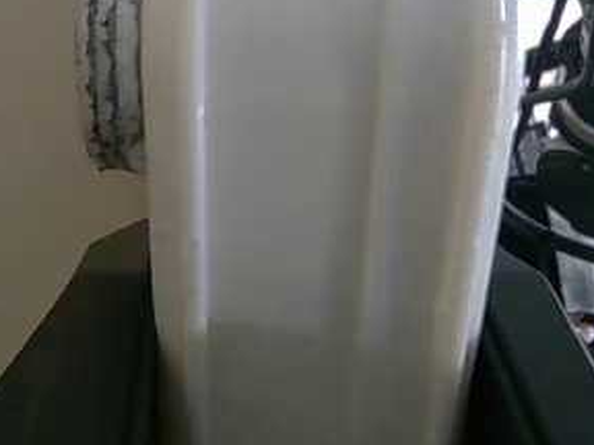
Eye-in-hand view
**From the camera, how far is the spot at (112,299) in millimetres? Tell me briefly.**
70 mm, roughly.

**How far does the camera sit from the spot at (463,386) in millimetres? Tell me briefly.**
About 68 mm.

**Say the depth of the spot at (166,293). Measure in millimetres. Answer in a sentence.**
Its depth is about 65 mm.

